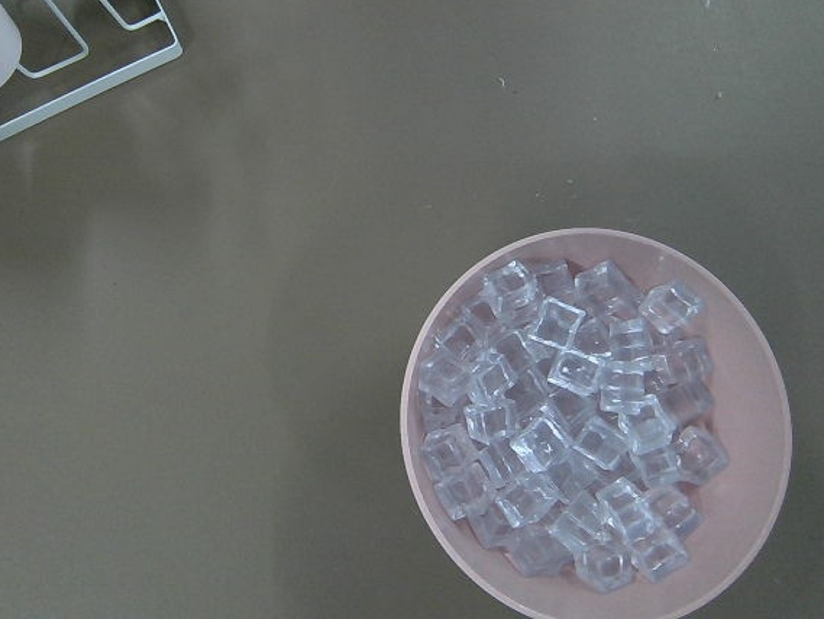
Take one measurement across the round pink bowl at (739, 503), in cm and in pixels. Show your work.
True size ≈ 19.7 cm
Edge pixels: (401, 424), (789, 424)
Size in pixels = 789 − 401 = 388 px
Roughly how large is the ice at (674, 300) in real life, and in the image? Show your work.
True size ≈ 2.7 cm
Edge pixels: (652, 323), (688, 287)
Size in pixels = √((688 − 652)² + (323 − 287)²) = 51 px
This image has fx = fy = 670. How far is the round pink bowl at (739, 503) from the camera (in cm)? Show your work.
Depth = focal length × true size / size in pixels = 670 × 19.7 / 388 = 34.0 cm
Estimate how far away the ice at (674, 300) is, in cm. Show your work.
Depth = focal length × true size / size in pixels = 670 × 2.7 / 51 = 35.5 cm
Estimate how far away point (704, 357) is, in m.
0.376
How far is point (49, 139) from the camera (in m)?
0.458
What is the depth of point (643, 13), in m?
0.485
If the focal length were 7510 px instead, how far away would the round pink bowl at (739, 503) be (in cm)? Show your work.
Depth = focal length × true size / size in pixels = 7510 × 19.7 / 388 = 381.3 cm
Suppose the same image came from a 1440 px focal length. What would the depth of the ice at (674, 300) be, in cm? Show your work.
Depth = focal length × true size / size in pixels = 1440 × 2.7 / 51 = 76.2 cm
